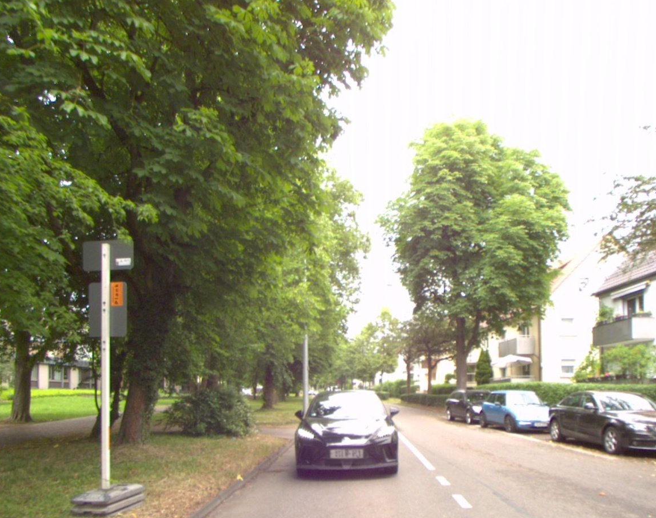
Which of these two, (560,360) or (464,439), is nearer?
(464,439)

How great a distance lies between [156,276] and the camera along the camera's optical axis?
971cm

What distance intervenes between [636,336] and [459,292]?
8502 mm

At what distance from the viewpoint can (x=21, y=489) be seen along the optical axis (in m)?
6.93

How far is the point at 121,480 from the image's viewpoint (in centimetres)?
768

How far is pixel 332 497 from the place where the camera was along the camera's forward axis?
7.29 metres

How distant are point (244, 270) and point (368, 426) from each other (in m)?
4.24

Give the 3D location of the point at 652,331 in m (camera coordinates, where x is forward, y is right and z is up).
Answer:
(23.99, 15.40, -3.41)

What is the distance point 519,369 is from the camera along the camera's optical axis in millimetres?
38889

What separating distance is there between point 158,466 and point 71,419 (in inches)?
661

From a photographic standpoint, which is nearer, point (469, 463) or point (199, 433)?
point (469, 463)

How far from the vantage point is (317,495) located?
24.4 feet

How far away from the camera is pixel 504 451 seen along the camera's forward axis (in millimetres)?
12195

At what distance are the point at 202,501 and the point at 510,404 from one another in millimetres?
14886

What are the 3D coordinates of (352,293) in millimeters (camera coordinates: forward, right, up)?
(42133, 2036, -2893)

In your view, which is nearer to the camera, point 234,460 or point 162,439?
point 234,460

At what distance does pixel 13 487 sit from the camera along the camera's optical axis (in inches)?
278

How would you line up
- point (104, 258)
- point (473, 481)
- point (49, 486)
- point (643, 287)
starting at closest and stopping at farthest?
point (104, 258), point (49, 486), point (473, 481), point (643, 287)

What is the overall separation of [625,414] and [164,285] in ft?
36.9

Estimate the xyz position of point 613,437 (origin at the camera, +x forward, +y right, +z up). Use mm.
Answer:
(10522, 6233, -3803)

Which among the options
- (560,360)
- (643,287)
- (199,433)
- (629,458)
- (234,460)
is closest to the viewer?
(234,460)

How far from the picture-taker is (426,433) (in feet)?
56.7

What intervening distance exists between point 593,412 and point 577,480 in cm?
389
